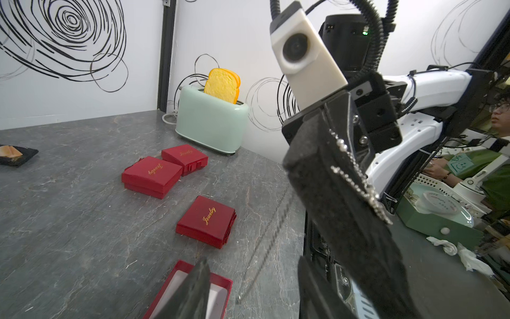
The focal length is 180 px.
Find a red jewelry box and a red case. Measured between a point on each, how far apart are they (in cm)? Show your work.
Red jewelry box: at (206, 223), depth ≈ 32.6 cm
Red case: at (183, 266), depth ≈ 24.9 cm
Gap in the image plane ≈ 3.4 cm
Depth gap = 32.6 − 24.9 = 7.7 cm
Distance = √(gap in the image plane² + depth gap²) = √(3.4² + 7.7²) = 8.4 cm
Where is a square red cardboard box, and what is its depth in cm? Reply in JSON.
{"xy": [220, 282], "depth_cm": 25.2}
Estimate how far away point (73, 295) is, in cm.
20.7
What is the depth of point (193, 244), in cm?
30.8
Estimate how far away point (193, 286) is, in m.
0.071
